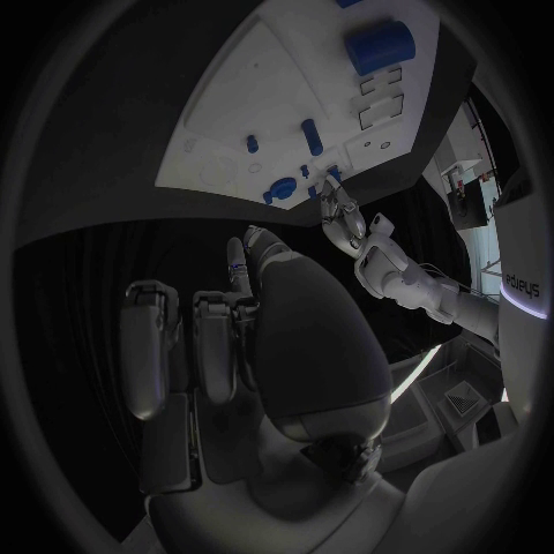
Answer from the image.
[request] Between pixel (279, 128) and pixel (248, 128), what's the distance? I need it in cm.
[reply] 4.0 centimetres
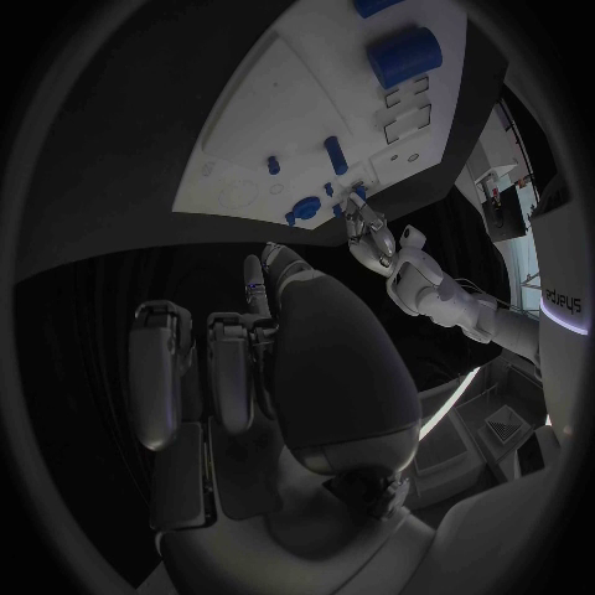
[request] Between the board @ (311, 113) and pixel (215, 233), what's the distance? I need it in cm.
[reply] 26.9 centimetres
